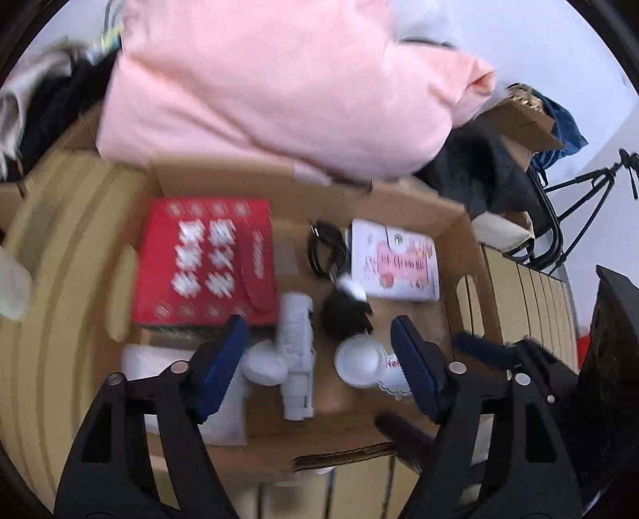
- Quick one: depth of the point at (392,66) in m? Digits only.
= 0.151
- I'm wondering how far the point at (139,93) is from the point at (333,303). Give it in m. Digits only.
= 0.244
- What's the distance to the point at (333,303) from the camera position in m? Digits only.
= 0.185
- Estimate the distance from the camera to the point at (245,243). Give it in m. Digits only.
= 0.178
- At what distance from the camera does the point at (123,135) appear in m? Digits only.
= 0.158
